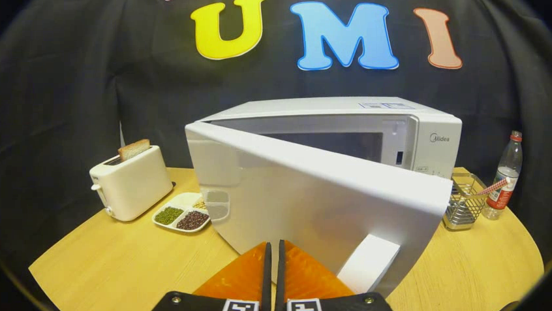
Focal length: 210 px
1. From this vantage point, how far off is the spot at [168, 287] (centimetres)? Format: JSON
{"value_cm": 24.6}
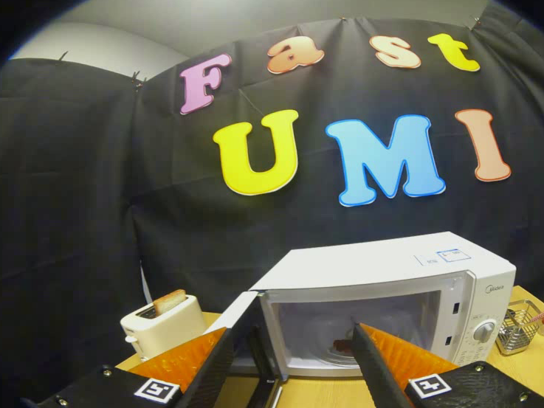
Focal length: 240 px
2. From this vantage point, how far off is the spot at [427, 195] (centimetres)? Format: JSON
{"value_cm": 61.7}
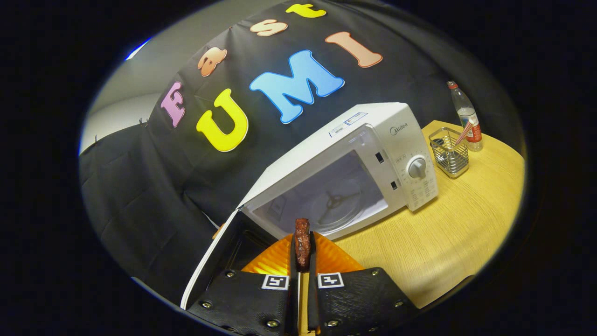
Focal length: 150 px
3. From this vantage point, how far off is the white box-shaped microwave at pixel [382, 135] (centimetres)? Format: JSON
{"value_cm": 18.2}
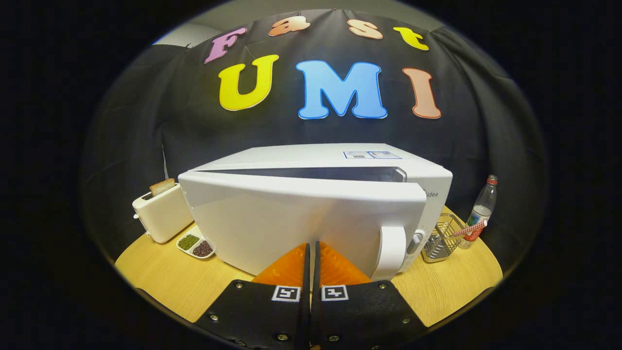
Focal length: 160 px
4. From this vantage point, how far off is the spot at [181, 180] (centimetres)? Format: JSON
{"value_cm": 17.9}
